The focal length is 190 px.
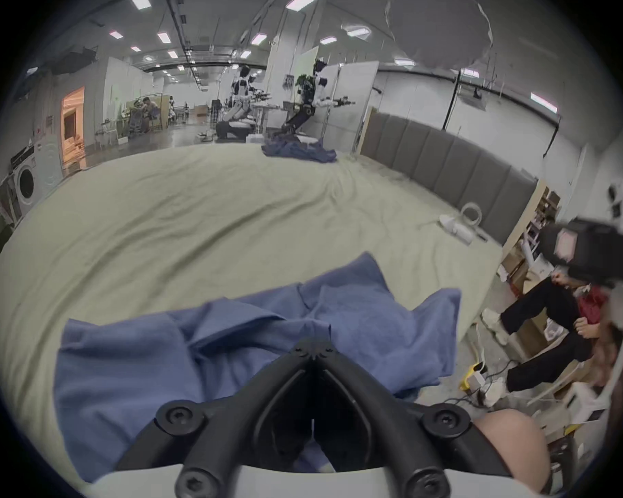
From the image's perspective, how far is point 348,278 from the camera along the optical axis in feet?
0.721

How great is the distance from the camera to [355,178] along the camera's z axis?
0.661 m

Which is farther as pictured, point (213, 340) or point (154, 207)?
point (154, 207)

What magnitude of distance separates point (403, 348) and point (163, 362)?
19.9 cm

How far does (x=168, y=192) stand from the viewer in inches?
14.47

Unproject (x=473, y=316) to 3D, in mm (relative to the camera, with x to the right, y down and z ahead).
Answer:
(269, 109, 235)

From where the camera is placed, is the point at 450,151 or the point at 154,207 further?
the point at 450,151

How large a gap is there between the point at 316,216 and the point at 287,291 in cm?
21.2

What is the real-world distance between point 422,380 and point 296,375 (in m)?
0.113

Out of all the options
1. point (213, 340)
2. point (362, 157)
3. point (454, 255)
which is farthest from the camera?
point (362, 157)

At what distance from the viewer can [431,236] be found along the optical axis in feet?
1.389

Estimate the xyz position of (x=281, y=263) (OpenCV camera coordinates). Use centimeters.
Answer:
(-3.9, 1.9, 25.3)

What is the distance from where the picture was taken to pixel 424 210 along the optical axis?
1.836 feet

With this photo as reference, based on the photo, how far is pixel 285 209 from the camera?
1.219 ft

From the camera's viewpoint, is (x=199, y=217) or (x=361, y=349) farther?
(x=199, y=217)

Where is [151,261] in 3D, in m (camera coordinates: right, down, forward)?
(-0.217, 0.015, 0.206)

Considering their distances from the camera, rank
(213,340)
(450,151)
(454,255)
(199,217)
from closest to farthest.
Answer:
(213,340)
(199,217)
(454,255)
(450,151)

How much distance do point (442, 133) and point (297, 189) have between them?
0.932m

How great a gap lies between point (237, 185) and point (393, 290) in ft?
1.328

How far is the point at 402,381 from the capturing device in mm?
113

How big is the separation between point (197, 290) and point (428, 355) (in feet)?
0.782

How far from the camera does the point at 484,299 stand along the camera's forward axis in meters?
0.274

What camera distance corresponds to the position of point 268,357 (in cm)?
14.2
